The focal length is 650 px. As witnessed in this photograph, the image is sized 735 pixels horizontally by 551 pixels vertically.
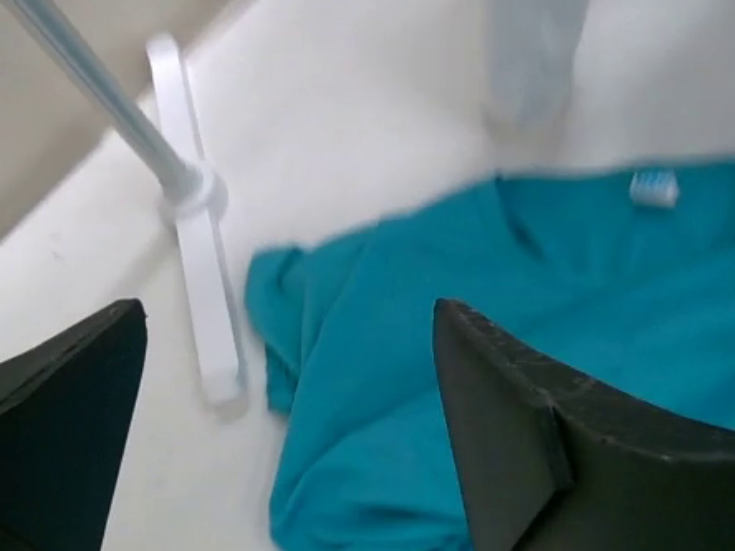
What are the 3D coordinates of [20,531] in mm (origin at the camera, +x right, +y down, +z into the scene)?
(-47, 35, 85)

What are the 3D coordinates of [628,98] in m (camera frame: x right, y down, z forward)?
(0.194, -0.133, 0.494)

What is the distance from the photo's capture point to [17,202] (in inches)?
23.56

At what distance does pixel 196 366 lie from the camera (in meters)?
0.485

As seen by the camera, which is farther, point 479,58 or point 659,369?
point 479,58

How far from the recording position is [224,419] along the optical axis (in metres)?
0.464

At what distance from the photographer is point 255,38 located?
611mm

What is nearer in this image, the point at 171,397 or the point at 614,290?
the point at 614,290

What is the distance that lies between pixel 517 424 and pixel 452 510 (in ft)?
0.933

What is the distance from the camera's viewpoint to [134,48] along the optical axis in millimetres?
610

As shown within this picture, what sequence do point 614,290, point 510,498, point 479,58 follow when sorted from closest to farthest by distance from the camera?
1. point 510,498
2. point 614,290
3. point 479,58

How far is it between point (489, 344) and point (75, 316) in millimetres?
496

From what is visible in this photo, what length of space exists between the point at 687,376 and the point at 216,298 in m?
0.312

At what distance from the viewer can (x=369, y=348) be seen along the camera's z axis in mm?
434

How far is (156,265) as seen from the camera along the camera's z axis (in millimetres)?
531

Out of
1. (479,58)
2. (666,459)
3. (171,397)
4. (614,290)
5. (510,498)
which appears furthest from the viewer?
(479,58)

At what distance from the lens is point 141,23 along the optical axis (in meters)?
0.599

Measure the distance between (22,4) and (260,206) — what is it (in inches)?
9.43

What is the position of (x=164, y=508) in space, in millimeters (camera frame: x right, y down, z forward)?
(-142, 163, 448)

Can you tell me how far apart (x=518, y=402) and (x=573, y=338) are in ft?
1.074

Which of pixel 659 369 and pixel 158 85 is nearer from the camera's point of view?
pixel 659 369

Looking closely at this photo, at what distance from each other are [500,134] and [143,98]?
0.356 m

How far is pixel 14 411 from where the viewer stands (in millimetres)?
83
